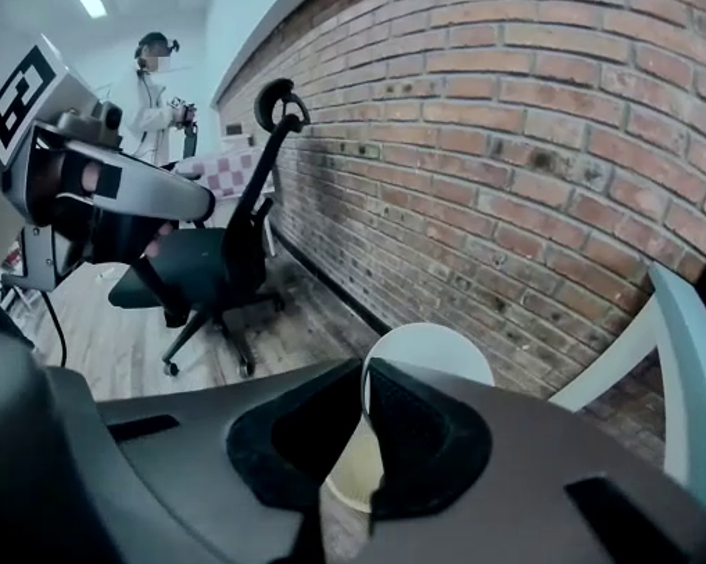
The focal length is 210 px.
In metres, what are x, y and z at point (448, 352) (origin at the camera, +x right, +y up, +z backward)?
(0.059, -0.045, -0.122)

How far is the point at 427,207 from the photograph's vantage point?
504 mm

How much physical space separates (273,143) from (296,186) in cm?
68.2

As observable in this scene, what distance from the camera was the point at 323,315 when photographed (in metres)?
1.09

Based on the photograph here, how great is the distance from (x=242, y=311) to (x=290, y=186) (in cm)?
76.6

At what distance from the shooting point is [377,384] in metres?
0.10

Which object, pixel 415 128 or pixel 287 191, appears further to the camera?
pixel 287 191

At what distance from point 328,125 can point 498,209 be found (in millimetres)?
672

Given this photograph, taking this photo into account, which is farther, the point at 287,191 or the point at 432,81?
the point at 287,191

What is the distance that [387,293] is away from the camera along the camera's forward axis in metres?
0.81

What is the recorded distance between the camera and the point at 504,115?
265 mm

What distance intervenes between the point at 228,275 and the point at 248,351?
0.45m

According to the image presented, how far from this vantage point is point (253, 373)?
0.84m

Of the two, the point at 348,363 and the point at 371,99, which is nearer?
the point at 348,363

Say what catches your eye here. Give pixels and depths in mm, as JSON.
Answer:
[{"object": "brick wall", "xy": [504, 112], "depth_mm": 262}, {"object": "cup", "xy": [426, 358], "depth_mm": 124}]

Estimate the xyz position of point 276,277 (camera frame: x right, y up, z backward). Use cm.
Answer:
(-49.6, 2.2, -133.1)

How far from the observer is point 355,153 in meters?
0.62

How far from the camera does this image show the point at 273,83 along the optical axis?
40.7cm
